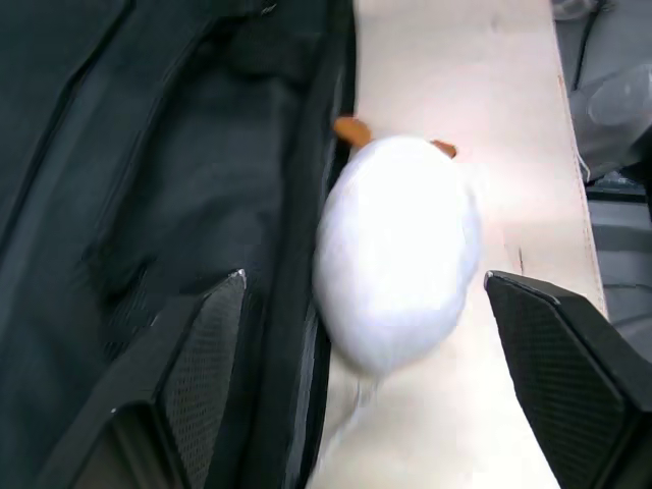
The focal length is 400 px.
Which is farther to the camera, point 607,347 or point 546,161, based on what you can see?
point 546,161

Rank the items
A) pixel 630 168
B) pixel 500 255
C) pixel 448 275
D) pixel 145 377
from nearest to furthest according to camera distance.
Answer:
pixel 145 377, pixel 448 275, pixel 500 255, pixel 630 168

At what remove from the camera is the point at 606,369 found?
0.200 feet

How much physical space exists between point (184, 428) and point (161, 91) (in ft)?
0.42

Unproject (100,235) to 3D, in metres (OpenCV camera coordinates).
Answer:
(-0.071, -0.001, 0.127)

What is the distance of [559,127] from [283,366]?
0.19m

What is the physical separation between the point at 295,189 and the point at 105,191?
68 mm

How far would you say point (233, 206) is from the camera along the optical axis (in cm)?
14.9

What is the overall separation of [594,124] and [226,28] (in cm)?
39.0

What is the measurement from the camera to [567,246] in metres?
0.18

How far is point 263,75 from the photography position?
176 millimetres

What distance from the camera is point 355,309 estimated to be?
13.4 cm

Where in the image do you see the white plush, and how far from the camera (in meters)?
(398, 263), 0.133 meters

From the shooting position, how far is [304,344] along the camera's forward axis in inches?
5.38

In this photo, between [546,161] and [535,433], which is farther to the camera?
[546,161]

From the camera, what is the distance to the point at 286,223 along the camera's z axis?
155 millimetres

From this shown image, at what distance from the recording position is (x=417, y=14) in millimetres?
253

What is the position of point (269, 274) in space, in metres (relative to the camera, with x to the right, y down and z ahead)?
(-0.020, 0.012, 0.144)
